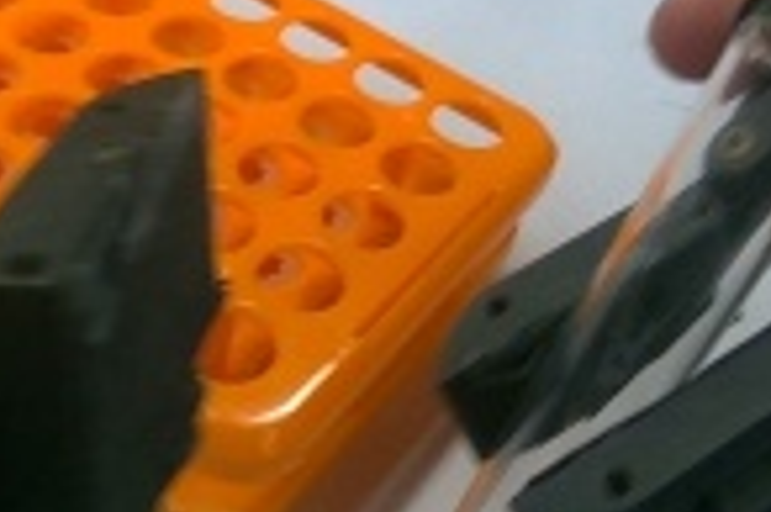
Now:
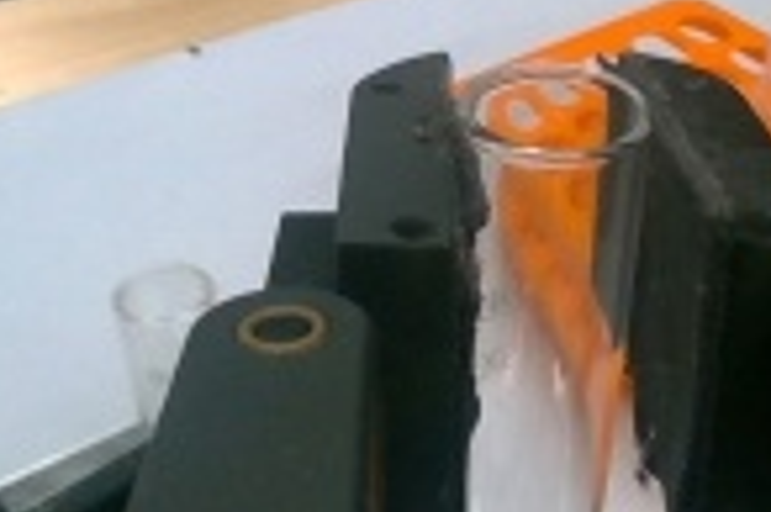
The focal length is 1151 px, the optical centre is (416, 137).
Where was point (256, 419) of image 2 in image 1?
on the gripper
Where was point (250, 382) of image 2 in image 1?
on the gripper
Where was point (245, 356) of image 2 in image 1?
on the gripper
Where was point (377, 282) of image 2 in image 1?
on the gripper
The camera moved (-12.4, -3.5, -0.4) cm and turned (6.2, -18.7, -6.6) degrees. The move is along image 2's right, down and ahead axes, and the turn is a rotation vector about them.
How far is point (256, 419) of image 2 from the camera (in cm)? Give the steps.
Match in image 1: it moves with the camera, so can't triangulate
Depth by eye ≈ 6.4 cm
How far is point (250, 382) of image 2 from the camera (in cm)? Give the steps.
Match in image 1: it moves with the camera, so can't triangulate
Depth by eye ≈ 6.7 cm
